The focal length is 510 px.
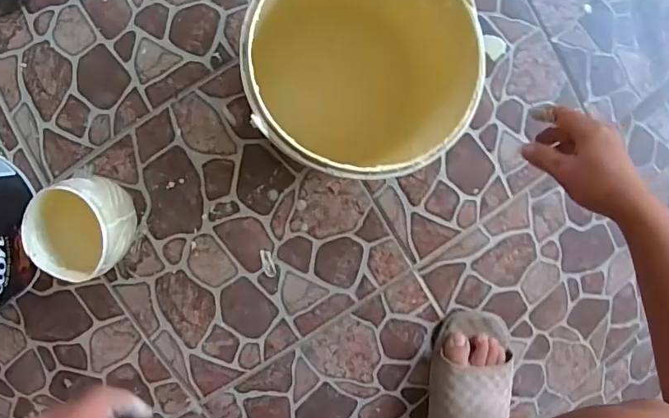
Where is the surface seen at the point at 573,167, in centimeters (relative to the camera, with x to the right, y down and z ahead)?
(19.4, -3.3, 37.9)

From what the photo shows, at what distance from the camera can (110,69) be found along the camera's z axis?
0.48 metres

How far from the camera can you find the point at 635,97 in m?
0.59

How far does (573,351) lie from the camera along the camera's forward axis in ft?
2.02

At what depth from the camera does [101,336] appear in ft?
1.68

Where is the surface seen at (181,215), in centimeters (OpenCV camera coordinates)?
(-16.0, 0.8, 51.4)

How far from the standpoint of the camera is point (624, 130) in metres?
0.59

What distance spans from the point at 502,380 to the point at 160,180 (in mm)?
448

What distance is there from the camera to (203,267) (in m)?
0.53

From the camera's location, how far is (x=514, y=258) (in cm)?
58.4

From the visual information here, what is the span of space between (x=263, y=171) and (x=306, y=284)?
0.424ft

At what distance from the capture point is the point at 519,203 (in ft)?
1.89

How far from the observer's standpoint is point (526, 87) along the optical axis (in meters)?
0.56

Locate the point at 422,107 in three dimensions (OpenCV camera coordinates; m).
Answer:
(0.087, -0.100, 0.491)
